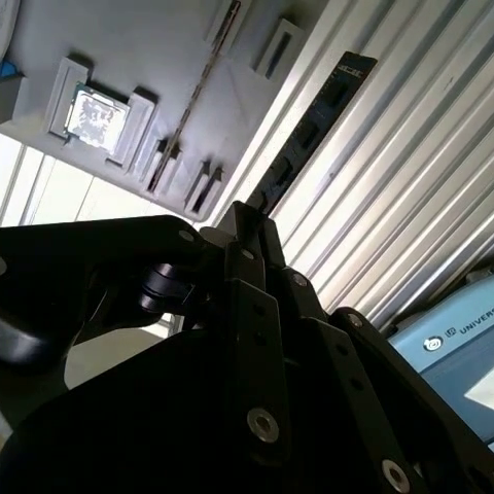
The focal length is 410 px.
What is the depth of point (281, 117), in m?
0.296
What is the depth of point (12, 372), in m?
0.069
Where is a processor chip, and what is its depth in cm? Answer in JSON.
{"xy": [96, 117], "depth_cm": 27.6}
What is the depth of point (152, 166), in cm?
28.3
